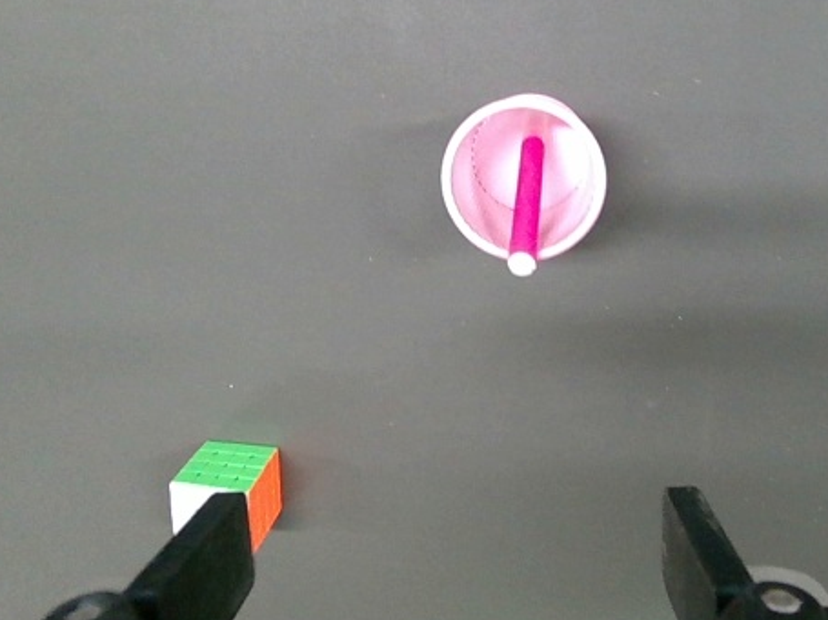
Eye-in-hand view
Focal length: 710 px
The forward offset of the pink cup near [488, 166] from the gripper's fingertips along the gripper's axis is 32cm.
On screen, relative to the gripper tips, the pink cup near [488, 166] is higher.
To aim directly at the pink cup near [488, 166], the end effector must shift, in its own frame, up.
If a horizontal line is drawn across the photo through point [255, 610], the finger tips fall above it.
